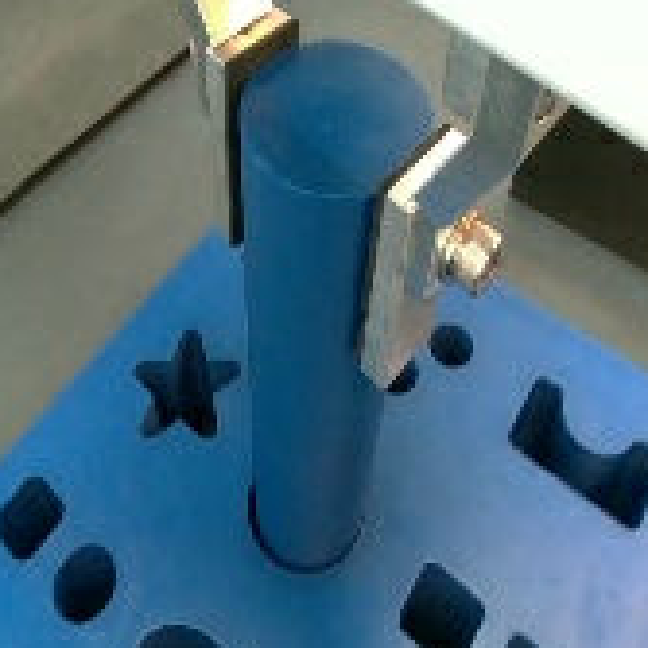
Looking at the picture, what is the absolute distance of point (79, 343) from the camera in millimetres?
328

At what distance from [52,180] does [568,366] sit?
12.92 inches

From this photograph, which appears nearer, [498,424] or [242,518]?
[242,518]

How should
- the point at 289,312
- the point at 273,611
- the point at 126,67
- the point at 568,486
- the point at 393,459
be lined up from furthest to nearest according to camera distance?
the point at 126,67 → the point at 568,486 → the point at 393,459 → the point at 273,611 → the point at 289,312

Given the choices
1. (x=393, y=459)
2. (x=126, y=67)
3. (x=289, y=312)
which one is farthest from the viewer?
(x=126, y=67)

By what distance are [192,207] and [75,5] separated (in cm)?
14.4

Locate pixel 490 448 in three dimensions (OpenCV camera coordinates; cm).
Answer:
(6.5, 3.6, 23.9)

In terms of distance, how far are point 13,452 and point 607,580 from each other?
0.227 meters

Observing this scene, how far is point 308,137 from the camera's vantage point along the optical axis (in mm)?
128

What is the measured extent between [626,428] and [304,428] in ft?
0.487

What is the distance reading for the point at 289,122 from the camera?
0.427 ft

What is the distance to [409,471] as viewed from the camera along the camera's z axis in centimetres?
23.3

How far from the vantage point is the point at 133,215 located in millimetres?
382

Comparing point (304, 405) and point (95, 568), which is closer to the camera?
point (304, 405)

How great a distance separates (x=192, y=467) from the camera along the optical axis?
0.762 feet

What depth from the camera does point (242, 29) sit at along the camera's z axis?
13.9 cm

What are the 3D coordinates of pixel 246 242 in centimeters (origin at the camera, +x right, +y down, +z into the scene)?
(-1.8, -1.4, 14.3)

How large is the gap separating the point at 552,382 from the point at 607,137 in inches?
5.54

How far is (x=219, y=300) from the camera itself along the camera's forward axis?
0.279m

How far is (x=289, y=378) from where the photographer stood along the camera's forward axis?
15.2cm

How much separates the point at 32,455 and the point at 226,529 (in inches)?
3.34

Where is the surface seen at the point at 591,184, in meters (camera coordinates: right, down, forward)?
(0.150, -0.058, 0.359)
